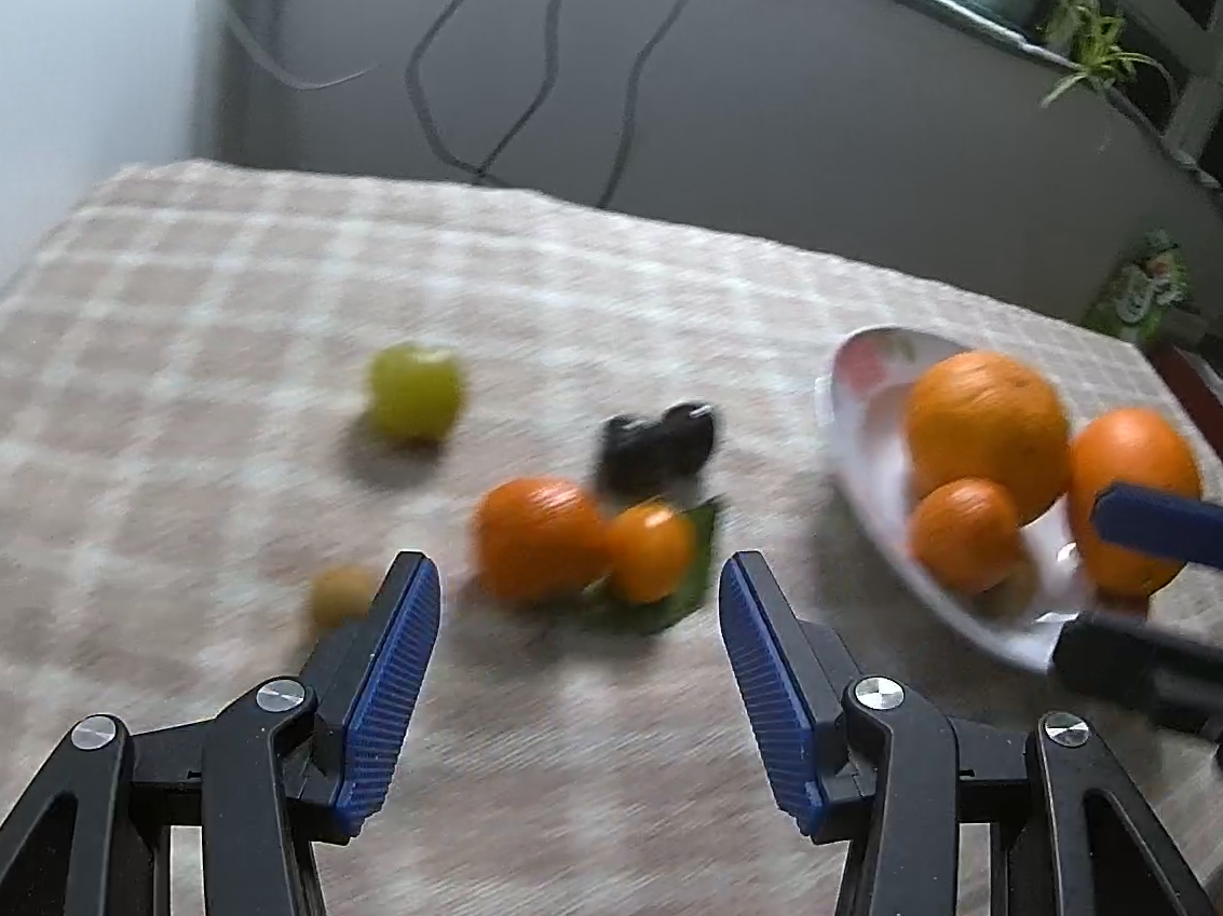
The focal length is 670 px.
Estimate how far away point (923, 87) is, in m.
0.572
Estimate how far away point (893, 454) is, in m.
0.250
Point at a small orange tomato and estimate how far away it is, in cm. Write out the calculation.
Pixel: (649, 537)
Endpoints: (649, 502), (655, 601)
Size in pixels = √((655 − 649)² + (601 − 502)²) = 99 px
Physical size ≈ 2.8 cm
Distance from the camera = focal length × physical size ÷ size in pixels = 670 × 2.8 ÷ 99 = 18.9 cm
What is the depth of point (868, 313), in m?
0.351
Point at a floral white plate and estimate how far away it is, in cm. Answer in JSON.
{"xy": [1015, 620], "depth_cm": 18.9}
